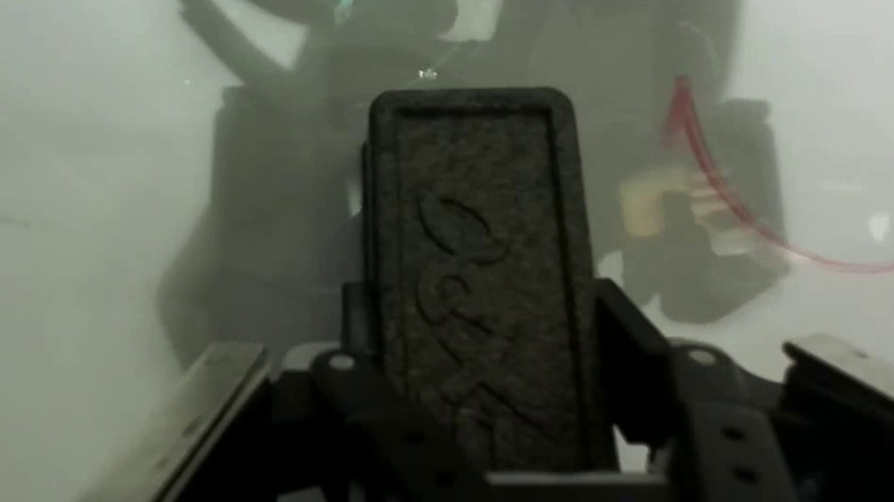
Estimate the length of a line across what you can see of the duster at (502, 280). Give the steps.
Actual span ≈ 5.1 cm
Edges: (368, 297), (593, 269)
Apparent span = √((593 − 368)² + (297 − 269)²) = 227 px
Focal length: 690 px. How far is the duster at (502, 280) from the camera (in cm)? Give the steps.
Depth = focal length × actual span / apparent span = 690 × 5.1 / 227 = 15.5 cm
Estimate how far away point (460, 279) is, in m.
0.153
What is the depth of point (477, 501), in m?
0.081
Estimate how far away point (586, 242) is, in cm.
15.7
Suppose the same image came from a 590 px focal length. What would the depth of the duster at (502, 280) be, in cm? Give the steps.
Depth = focal length × actual span / apparent span = 590 × 5.1 / 227 = 13.3 cm
